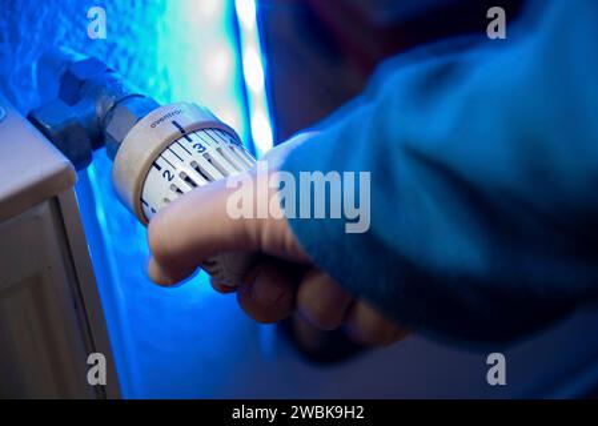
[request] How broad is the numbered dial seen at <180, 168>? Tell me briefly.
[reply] Looks like 48 millimeters.
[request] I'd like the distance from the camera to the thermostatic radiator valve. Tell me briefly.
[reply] 460 millimeters, roughly.
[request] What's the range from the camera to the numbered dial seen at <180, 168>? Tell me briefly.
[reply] 450 millimeters.
